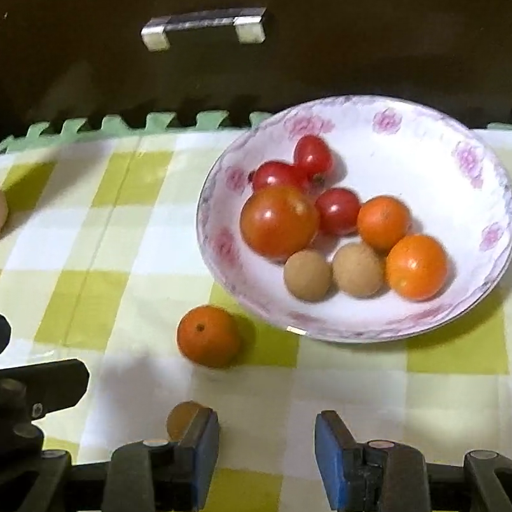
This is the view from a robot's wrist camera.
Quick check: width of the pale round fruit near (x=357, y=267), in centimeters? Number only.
2.7
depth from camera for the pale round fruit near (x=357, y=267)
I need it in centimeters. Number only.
24.0
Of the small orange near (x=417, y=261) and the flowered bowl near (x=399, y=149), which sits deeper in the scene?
flowered bowl
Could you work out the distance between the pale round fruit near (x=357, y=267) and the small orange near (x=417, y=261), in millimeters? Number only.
31
